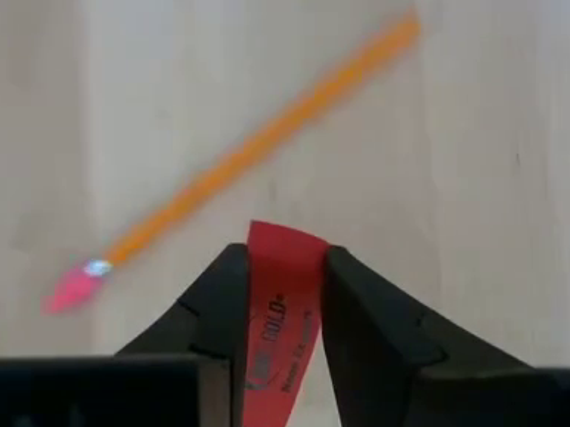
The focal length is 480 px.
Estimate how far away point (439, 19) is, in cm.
20.0
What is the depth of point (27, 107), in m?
0.20
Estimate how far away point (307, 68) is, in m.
0.20
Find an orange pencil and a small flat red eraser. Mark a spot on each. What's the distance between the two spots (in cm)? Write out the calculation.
Orange pencil: pixel (244, 160), depth ~ 19.7 cm
Small flat red eraser: pixel (285, 315), depth ~ 10.5 cm
Offset across the image ~ 4.1 cm
Depth offset = 19.7 - 10.5 = 9.2 cm
Straight-line distance = sqrt(offset across the image**2 + depth offset**2) = sqrt(4.1**2 + 9.2**2) = 10.1 cm
